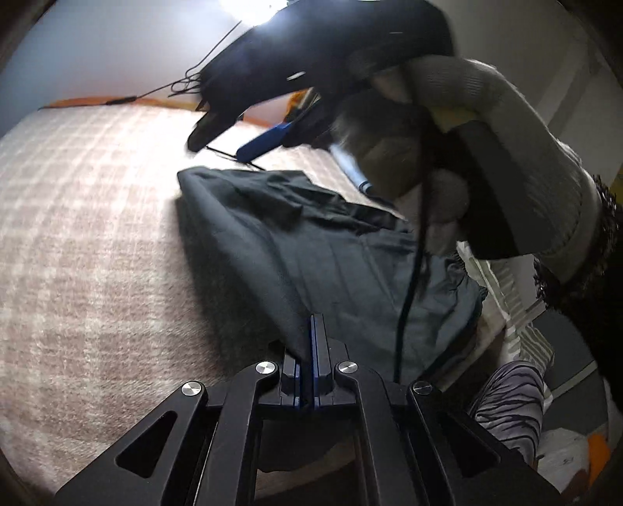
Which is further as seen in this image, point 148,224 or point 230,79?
point 148,224

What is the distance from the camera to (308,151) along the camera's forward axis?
503mm

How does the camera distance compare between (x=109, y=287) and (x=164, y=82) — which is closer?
(x=109, y=287)

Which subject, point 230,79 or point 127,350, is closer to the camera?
point 230,79

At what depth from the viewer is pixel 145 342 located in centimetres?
11.5

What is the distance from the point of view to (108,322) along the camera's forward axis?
10.7 centimetres

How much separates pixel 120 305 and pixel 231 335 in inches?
3.16

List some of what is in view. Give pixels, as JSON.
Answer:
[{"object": "white glove", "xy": [506, 129]}, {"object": "pink checked blanket", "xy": [97, 233]}]

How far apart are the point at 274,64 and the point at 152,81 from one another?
49.2 cm

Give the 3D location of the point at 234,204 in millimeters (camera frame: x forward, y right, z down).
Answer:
(194, -60, -41)

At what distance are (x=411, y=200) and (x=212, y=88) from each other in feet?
0.294

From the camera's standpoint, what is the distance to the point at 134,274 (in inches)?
5.48

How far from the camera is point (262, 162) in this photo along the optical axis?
35.5 centimetres

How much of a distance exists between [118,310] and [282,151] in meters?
0.396

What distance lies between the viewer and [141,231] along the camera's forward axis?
16.5 centimetres

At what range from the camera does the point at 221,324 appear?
150mm

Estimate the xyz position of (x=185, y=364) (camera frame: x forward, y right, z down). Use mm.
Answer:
(120, -73, 67)

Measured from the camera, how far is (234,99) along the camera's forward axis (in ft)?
0.258
